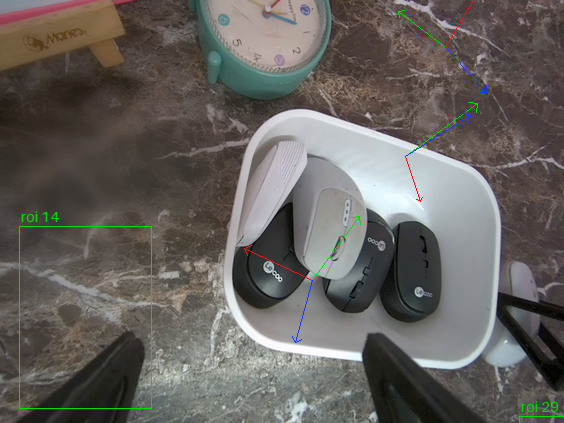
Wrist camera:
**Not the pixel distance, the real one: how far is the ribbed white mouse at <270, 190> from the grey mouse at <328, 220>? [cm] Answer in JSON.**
{"value_cm": 5.2}

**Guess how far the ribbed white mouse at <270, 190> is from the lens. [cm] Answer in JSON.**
{"value_cm": 17.3}

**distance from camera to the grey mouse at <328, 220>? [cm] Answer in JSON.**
{"value_cm": 19.3}

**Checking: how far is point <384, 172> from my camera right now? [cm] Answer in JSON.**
{"value_cm": 25.5}

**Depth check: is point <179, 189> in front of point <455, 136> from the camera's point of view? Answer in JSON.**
{"value": true}

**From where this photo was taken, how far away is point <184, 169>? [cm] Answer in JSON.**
{"value_cm": 20.9}

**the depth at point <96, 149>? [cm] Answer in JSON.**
{"value_cm": 18.4}

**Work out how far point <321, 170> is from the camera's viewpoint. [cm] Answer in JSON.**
{"value_cm": 21.1}

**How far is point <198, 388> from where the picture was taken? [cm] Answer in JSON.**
{"value_cm": 20.1}

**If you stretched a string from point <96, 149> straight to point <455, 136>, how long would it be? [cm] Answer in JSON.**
{"value_cm": 40.0}

